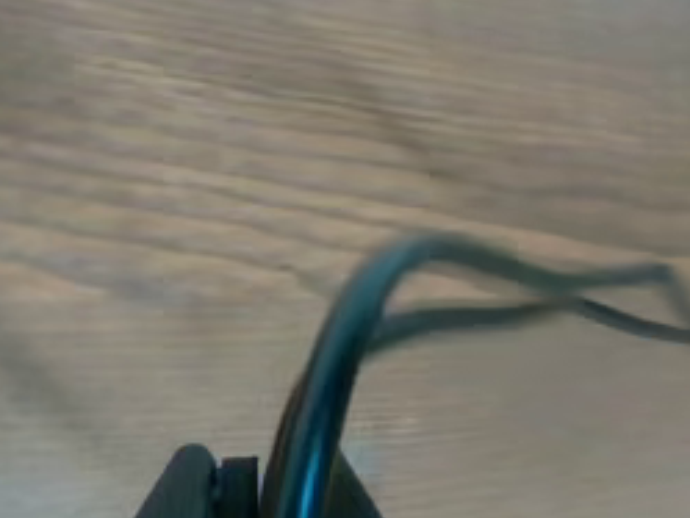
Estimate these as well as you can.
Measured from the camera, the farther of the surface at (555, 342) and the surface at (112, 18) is the surface at (555, 342).
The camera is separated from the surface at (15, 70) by 13.2 in.
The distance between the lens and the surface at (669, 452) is 19.0 in.
